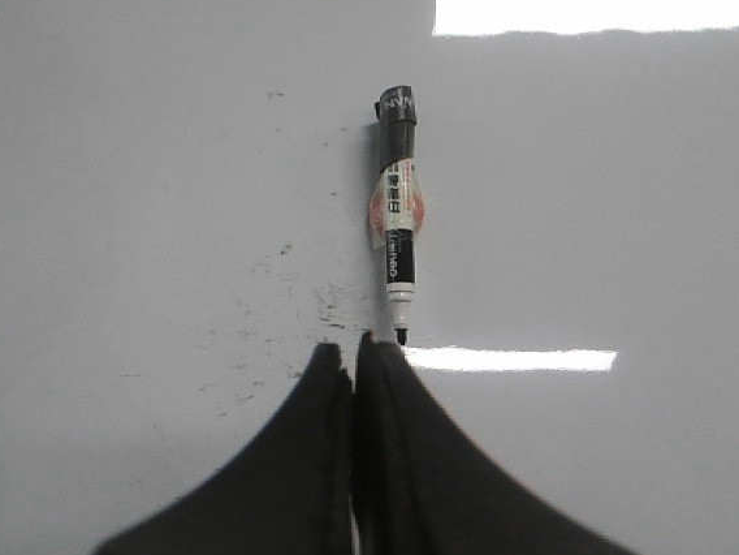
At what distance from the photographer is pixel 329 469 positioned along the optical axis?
0.08m

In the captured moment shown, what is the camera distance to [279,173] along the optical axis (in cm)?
35.6

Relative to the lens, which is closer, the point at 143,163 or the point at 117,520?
the point at 117,520

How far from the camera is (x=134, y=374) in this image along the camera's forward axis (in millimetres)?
335

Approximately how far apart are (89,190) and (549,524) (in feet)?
1.12

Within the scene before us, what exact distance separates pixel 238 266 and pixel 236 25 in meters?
0.14

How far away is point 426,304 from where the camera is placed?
13.57 inches

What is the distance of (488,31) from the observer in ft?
1.22

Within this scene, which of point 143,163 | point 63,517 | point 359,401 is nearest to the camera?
point 359,401

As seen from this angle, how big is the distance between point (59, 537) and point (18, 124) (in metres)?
0.22

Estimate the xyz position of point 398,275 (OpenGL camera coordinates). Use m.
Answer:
(0.015, 0.001, -0.319)

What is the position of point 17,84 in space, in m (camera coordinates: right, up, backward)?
(-0.203, 0.111, -0.362)

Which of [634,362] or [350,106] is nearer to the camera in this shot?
[634,362]

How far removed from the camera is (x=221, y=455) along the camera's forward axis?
328 millimetres

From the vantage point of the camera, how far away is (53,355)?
0.34m

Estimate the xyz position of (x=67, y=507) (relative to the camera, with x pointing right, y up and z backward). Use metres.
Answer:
(-0.150, -0.113, -0.323)

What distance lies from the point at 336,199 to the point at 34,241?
0.17 meters

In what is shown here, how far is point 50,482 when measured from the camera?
32.5cm

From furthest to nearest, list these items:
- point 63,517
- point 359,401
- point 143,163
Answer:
point 143,163, point 63,517, point 359,401

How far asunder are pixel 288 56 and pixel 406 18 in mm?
74

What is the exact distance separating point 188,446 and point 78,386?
6.5 cm

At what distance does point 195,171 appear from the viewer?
0.35 m
